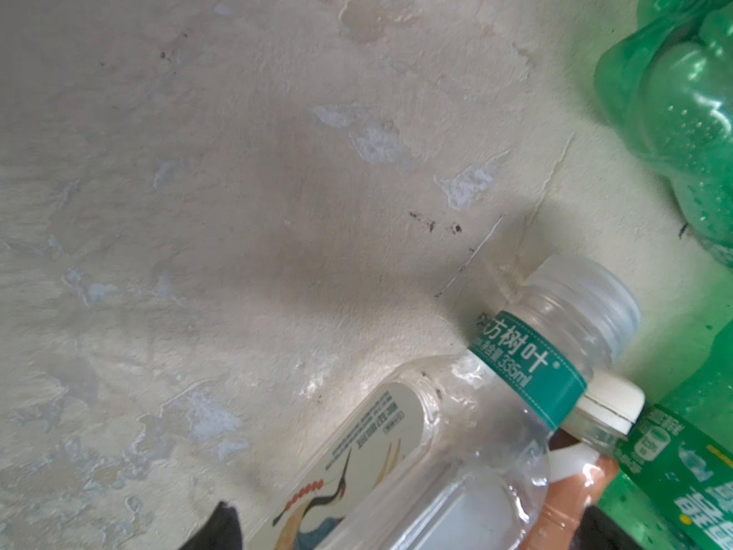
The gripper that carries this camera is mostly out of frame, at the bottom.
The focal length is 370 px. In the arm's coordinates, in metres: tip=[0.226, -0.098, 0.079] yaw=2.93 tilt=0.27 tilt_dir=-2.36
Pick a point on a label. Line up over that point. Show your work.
Label: at (509, 346)
Going straight down, the gripper lands at: (399, 486)
Offset right in the image ≈ 0.040 m
Offset up in the image ≈ 0.031 m
Image right, in the arm's axes = (cos(yaw), sin(yaw)) = (cos(2.93), sin(2.93)) = (-0.978, 0.210)
Image up, in the arm's axes = (-sin(yaw), cos(yaw)) = (-0.210, -0.978)
Move = offset right × image right + offset up × image up = 0.040 × (-0.978, 0.210) + 0.031 × (-0.210, -0.978) = (-0.046, -0.022) m
Goal = tip + move = (0.226, -0.098) + (-0.046, -0.022) = (0.180, -0.120) m
Length of the move = √((-0.046)² + (-0.022)²) = 0.051 m
Lined up before moving (within 0.02 m)? 0.051 ≥ 0.02, so no
